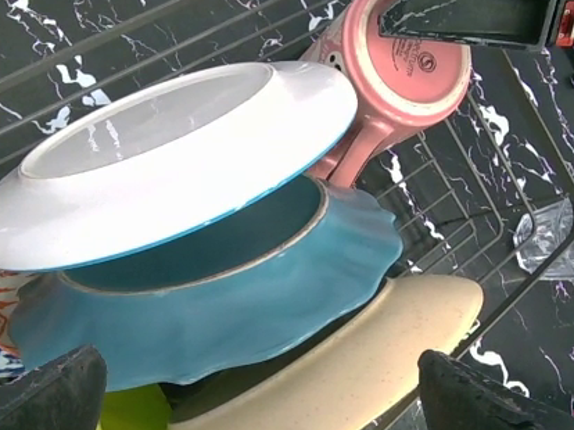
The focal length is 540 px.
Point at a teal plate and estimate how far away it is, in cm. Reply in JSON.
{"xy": [226, 303], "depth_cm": 21.5}
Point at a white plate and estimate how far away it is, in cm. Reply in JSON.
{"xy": [157, 157], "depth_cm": 21.1}
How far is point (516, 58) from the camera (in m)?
0.52
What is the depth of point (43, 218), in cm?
21.5
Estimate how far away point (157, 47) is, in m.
0.40
